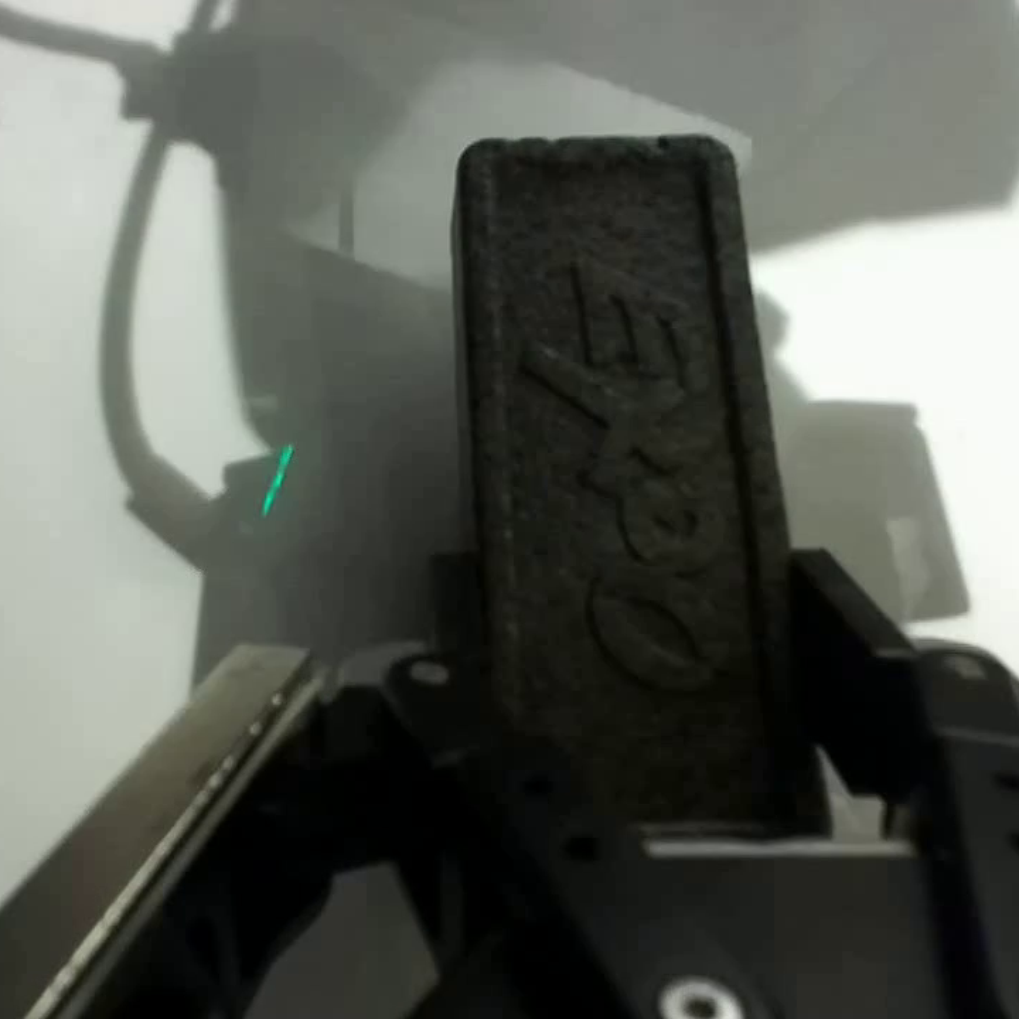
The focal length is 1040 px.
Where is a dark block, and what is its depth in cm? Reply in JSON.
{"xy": [617, 457], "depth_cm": 15.9}
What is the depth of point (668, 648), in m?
0.15
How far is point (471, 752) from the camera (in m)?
0.10
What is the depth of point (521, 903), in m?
0.09
